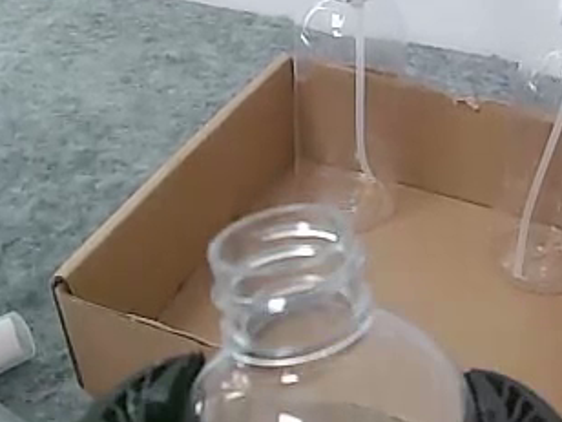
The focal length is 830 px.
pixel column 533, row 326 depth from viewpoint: 34 cm
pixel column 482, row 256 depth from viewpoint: 37 cm
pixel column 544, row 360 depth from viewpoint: 33 cm
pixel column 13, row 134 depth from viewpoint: 45 cm
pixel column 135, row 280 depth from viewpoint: 33 cm
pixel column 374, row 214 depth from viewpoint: 39 cm
